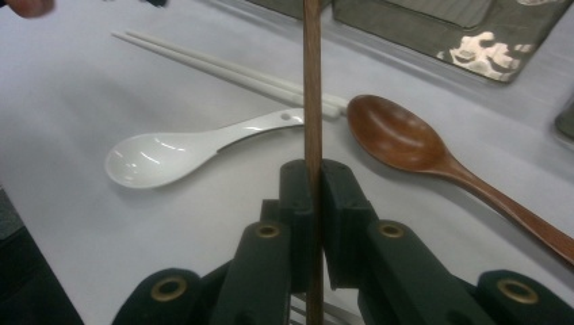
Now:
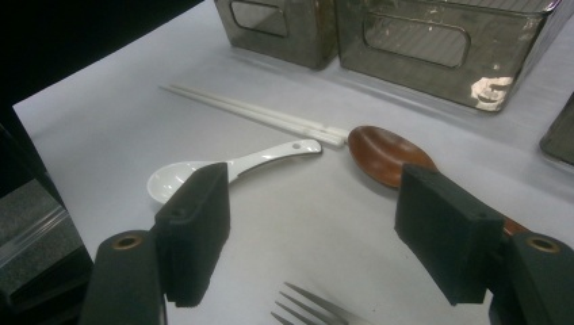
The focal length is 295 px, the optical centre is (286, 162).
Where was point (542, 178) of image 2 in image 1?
[554, 160]
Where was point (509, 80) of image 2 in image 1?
[530, 48]
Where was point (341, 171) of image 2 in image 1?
[337, 147]
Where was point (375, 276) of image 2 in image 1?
hidden
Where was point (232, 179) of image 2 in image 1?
[210, 156]
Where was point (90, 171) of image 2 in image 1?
[29, 140]
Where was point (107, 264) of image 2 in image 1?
on the gripper
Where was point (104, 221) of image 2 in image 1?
[54, 204]
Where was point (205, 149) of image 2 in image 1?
[174, 116]
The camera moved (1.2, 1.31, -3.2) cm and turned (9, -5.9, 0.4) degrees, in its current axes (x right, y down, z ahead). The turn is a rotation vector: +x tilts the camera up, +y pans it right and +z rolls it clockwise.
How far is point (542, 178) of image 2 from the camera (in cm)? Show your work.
In image 1: (554, 160)
Lens distortion: small
With the camera's turn undone = (554, 160) rotated by (-9, 5.9, -0.4) degrees = (619, 207)
Disparity in x = 619 - 542 = 77 px
Pixels from centre = 619 - 286 = 333 px
Depth = (focal length × move right - pixels from centre × move ahead) / disparity = (295 × 1.2 - 333 × (-3.2)) / 77 = (354 - (-1065.6)) / 77 = 1419.6 / 77 = 18.4 cm
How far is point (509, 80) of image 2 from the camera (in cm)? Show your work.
In image 1: (530, 48)
Lens distortion: small
With the camera's turn undone = (530, 48) rotated by (-9, 5.9, -0.4) degrees = (571, 89)
Disparity in x = 571 - 509 = 62 px
Pixels from centre = 571 - 286 = 285 px
Depth = (focal length × move right - pixels from centre × move ahead) / disparity = (295 × 1.2 - 285 × (-3.2)) / 62 = (354 - (-912)) / 62 = 1266 / 62 = 20.4 cm
